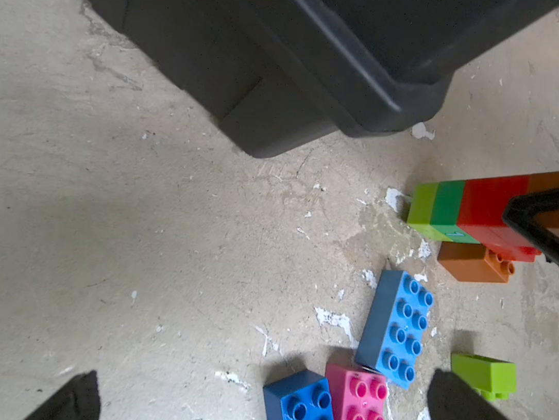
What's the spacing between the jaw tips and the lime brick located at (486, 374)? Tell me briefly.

230 mm away.

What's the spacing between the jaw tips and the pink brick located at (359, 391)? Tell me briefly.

131 mm away.

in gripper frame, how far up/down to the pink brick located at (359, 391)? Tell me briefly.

The gripper should go 97 mm down.

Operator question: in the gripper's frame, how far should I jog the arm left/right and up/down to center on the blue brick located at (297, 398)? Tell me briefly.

Shift 15 mm to the right and 82 mm down.

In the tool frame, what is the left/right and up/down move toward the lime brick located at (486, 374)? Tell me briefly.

You'd move 157 mm to the right and 130 mm down.

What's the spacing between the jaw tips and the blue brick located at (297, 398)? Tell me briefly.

101 mm away.

